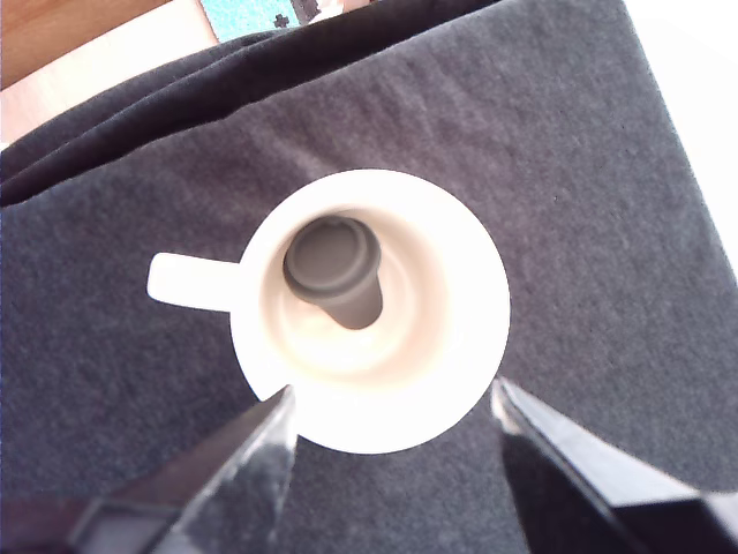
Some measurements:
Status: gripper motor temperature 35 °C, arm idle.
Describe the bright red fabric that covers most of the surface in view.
The fabric covering most of the surface is dark grey, not red.

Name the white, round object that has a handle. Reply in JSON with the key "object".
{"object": "mug"}

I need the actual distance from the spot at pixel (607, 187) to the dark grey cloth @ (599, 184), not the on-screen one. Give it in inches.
0.2 inches

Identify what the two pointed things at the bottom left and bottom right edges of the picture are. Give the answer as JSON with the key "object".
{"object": "gripper fingers"}

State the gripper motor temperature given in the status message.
35 °C

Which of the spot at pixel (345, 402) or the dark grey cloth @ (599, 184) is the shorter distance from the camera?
the spot at pixel (345, 402)

